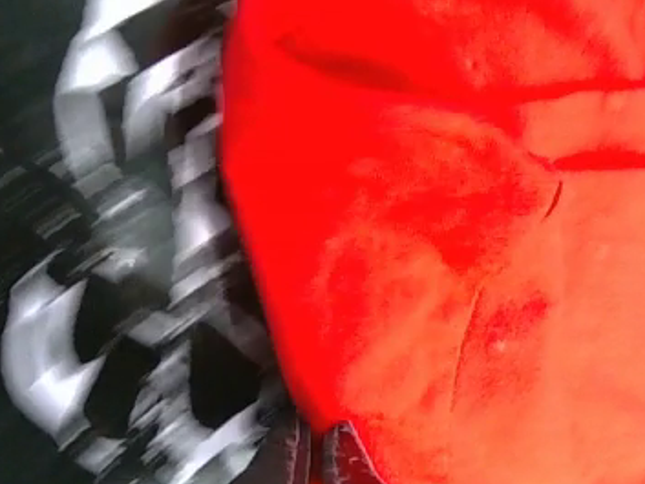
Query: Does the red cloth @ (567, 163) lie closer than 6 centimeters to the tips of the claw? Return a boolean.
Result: False
